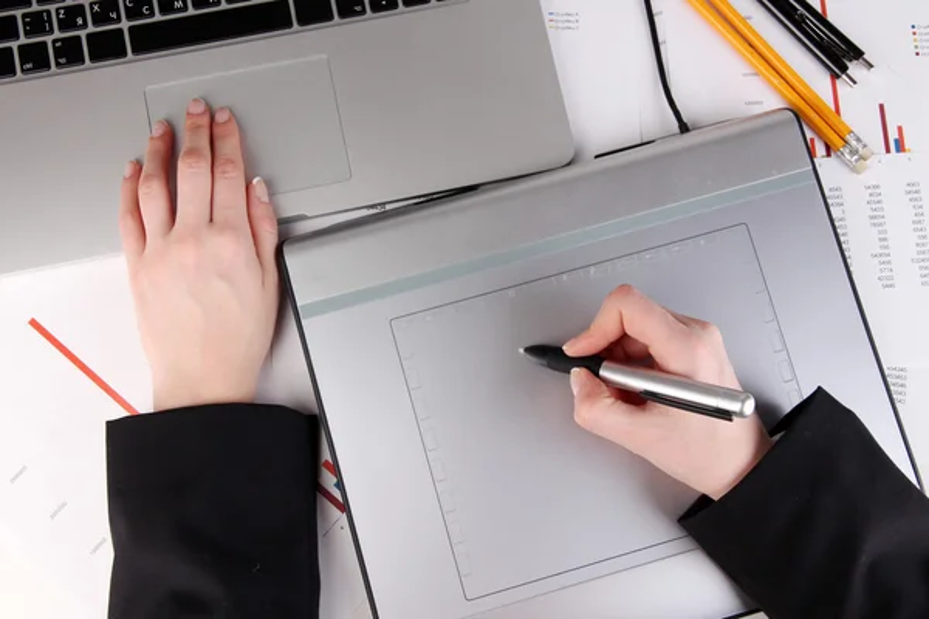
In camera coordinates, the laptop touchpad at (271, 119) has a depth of 689 mm.
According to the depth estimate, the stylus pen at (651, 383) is 600 mm from the camera.
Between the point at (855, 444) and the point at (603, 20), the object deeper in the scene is the point at (603, 20).
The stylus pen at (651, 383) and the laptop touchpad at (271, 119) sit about 276 mm from each other.
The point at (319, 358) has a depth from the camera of 661 mm.
